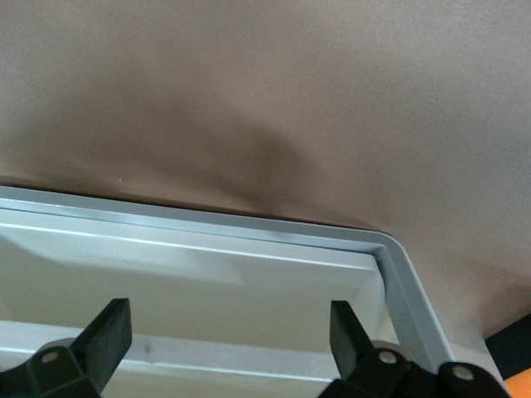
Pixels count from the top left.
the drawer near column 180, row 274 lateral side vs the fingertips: left
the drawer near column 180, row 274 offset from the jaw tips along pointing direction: 5.0 centimetres
